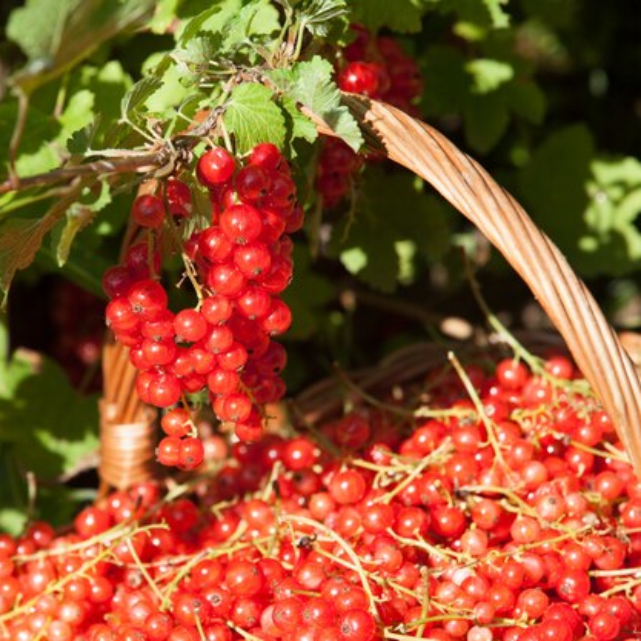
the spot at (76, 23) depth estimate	32.3cm
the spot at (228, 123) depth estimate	38.9cm
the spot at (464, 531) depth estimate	44.9cm
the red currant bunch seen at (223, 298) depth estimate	38.9cm
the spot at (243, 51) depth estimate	40.9cm
